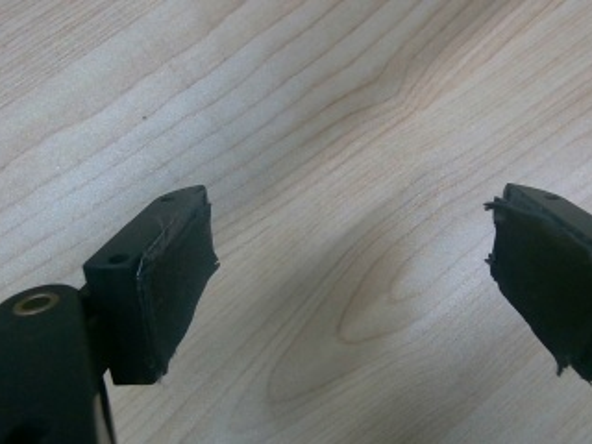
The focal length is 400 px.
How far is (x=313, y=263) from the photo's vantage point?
135 mm

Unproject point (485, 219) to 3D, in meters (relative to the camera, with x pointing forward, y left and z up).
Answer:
(0.136, -0.067, 0.001)

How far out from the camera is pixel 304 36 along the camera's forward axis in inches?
5.64

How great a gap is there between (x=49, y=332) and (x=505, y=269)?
9.5 cm

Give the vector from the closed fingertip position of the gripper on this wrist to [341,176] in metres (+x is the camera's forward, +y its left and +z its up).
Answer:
(0.031, -0.002, 0.011)

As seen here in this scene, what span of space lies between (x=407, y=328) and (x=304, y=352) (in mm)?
36

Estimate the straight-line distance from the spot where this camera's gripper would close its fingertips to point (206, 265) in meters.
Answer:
0.039

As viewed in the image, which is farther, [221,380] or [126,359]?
[221,380]

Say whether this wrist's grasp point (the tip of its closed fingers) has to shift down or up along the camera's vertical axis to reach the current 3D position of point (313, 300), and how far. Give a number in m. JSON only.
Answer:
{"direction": "down", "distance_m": 0.031}

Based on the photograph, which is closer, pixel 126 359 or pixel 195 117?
pixel 126 359

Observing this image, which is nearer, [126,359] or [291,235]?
[126,359]

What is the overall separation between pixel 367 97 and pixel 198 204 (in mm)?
75

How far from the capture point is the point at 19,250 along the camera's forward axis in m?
0.137

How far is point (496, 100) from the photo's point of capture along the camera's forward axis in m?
0.140

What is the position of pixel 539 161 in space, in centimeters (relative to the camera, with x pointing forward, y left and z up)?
(13.8, -8.8, 2.2)

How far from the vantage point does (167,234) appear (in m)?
0.084

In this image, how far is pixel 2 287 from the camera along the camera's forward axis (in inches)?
5.35

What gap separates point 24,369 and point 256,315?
79 millimetres

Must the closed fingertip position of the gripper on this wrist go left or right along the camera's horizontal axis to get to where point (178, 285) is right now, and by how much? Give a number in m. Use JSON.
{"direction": "left", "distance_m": 0.038}

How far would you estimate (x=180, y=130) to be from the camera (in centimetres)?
14.0

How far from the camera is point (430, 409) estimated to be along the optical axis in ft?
0.426

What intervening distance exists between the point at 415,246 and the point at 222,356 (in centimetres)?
7.4

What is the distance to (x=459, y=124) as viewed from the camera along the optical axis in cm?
13.9

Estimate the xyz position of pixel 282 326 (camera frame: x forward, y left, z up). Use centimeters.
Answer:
(13.3, 0.4, -3.5)

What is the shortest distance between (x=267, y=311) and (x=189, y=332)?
1.02 inches
